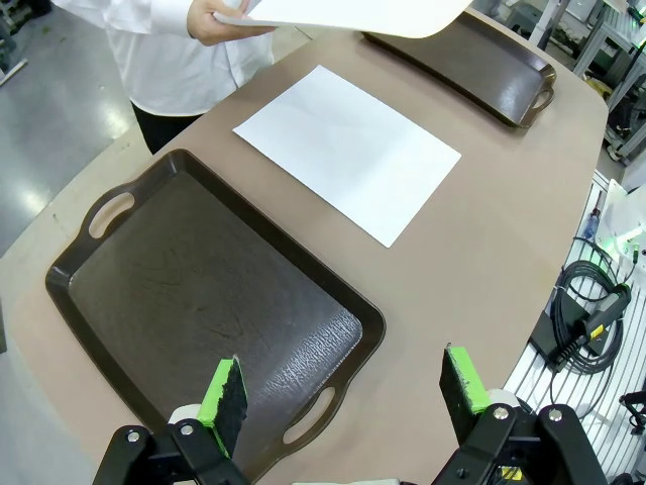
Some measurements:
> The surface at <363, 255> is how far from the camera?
Estimated at 0.473 m.
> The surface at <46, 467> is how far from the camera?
Estimated at 1.002 m.
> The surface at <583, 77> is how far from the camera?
Estimated at 1.603 m.
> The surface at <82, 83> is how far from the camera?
Estimated at 1.775 m.
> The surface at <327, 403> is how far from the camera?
Estimated at 0.393 m.
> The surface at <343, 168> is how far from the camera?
Estimated at 0.523 m.
